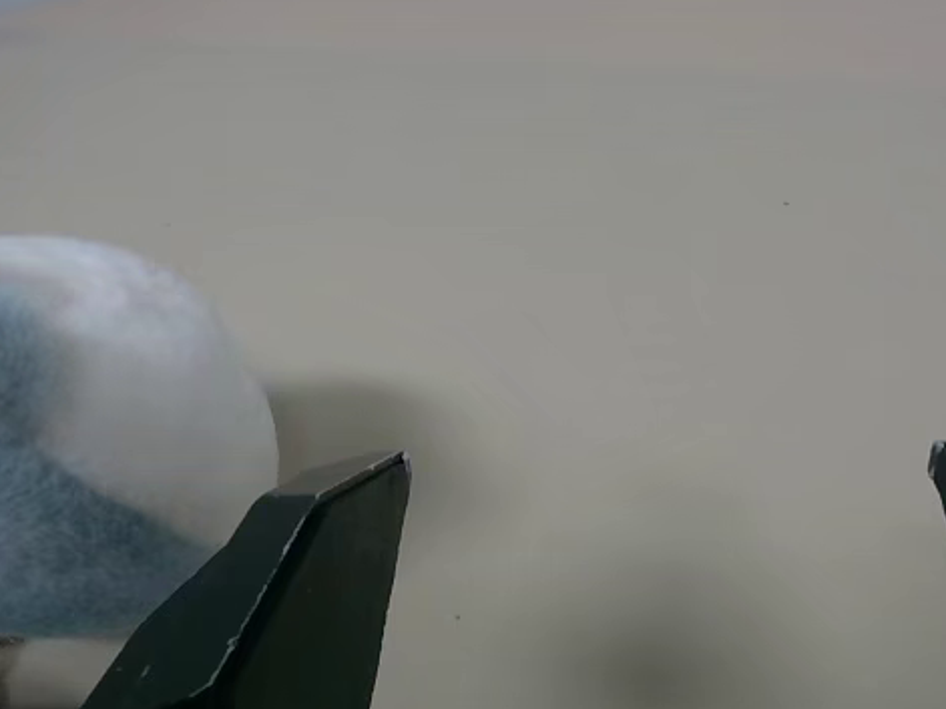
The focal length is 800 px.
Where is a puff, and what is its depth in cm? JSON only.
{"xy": [67, 432], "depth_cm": 11.6}
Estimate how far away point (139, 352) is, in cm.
12.9
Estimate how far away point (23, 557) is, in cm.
12.0
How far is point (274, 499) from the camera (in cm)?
7.6
